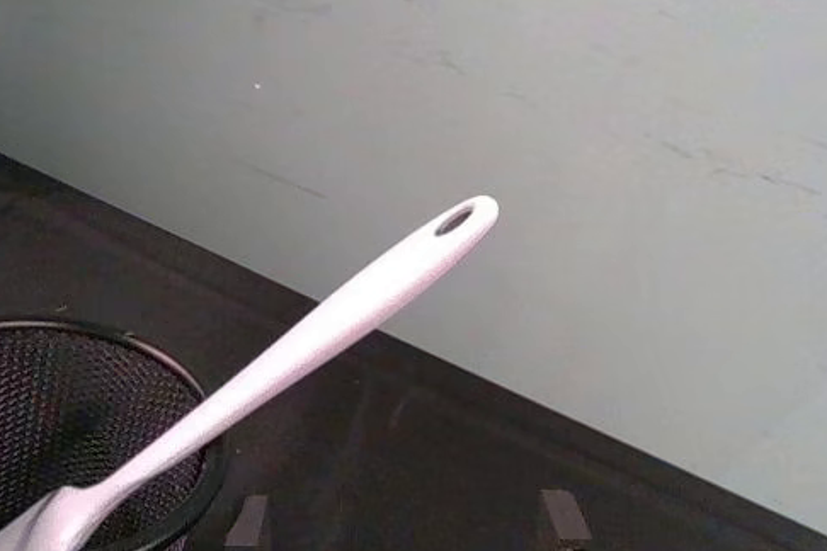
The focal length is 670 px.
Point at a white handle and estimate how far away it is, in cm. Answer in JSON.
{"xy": [417, 259], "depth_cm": 15.6}
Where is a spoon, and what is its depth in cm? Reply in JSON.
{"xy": [55, 529], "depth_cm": 17.9}
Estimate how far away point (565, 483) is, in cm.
36.3
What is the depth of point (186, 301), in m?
0.40
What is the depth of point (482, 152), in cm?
69.0
